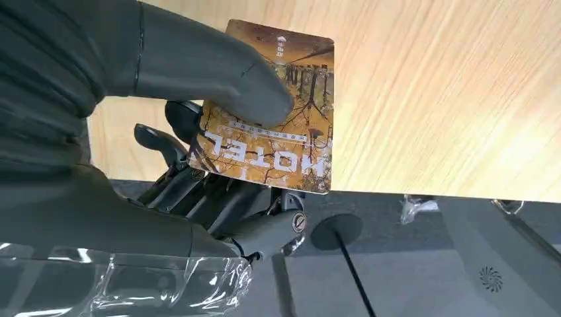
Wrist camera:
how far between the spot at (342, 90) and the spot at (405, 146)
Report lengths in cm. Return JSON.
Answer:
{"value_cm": 8.8}
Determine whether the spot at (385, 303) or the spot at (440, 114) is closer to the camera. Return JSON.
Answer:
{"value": "spot at (440, 114)"}
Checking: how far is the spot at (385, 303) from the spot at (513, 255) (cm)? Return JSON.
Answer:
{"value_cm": 133.5}
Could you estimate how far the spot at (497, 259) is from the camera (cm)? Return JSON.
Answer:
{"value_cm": 103.3}
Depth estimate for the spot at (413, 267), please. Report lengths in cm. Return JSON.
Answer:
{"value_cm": 190.9}
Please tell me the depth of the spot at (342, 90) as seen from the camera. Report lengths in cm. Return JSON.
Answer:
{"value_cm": 20.3}
